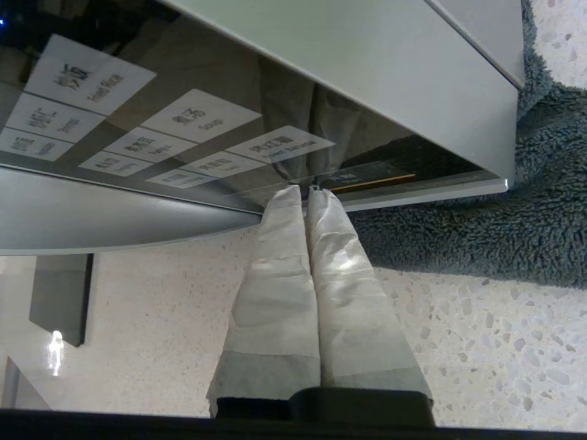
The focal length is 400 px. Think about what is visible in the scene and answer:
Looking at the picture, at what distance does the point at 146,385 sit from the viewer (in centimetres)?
29.8

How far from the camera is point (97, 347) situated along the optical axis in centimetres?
39.1

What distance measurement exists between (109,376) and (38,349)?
33.3 cm

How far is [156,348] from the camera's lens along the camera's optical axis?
0.292 m

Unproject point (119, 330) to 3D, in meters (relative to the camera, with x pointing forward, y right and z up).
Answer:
(0.351, -0.161, -0.102)

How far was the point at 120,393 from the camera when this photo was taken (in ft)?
1.100

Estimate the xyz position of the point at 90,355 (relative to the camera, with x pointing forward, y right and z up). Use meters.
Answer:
(0.405, -0.218, -0.146)

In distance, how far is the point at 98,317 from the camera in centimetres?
39.6

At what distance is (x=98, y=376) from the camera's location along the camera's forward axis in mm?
380

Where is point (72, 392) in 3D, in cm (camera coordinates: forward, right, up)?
(44.1, -26.0, -20.3)

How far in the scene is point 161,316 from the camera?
0.292m

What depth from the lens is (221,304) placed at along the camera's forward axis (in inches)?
9.27

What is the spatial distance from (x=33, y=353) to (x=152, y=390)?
465 mm

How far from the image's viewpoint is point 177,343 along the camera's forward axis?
10.58 inches

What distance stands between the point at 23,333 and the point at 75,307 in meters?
0.338
